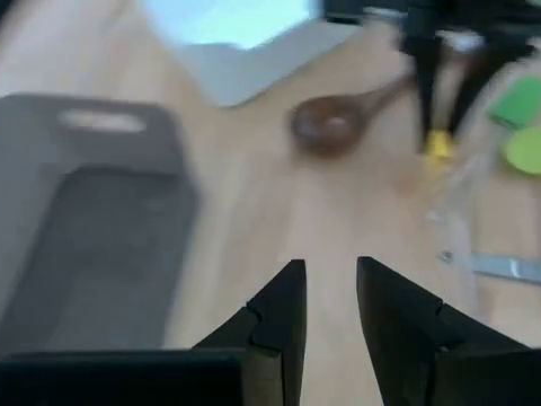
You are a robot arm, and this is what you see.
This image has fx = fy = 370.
Moving straight along its axis, the tool tip reaches the level of the brown wooden spoon at (327, 120) after 21.4 centimetres.
Judging by the wrist camera, the tool tip reaches alignment with the brown wooden spoon at (327, 120) by moving up.
